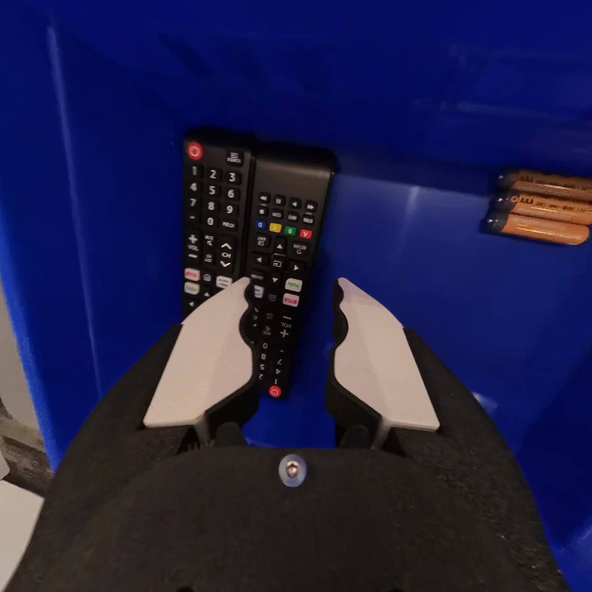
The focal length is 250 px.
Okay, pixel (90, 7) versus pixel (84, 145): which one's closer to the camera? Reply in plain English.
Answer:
It looks like pixel (90, 7) is nearer.
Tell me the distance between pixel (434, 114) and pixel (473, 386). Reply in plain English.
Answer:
It's about 165 mm.
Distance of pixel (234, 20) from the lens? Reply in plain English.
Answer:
The camera is 69 mm from pixel (234, 20).
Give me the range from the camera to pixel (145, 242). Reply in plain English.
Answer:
The depth is 145 mm.
